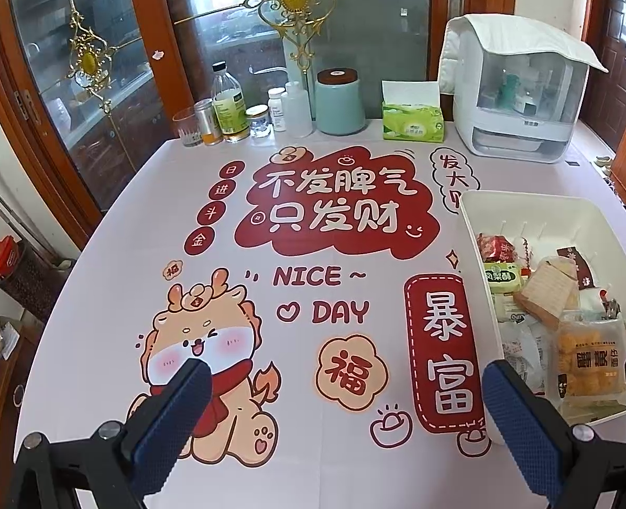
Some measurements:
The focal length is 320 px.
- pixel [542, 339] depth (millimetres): 262
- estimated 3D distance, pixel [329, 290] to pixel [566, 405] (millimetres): 316
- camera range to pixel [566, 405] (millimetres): 216
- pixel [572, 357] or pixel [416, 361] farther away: pixel [416, 361]
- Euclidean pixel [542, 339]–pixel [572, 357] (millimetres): 41
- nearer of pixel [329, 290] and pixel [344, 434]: pixel [344, 434]
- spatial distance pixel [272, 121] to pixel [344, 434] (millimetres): 658
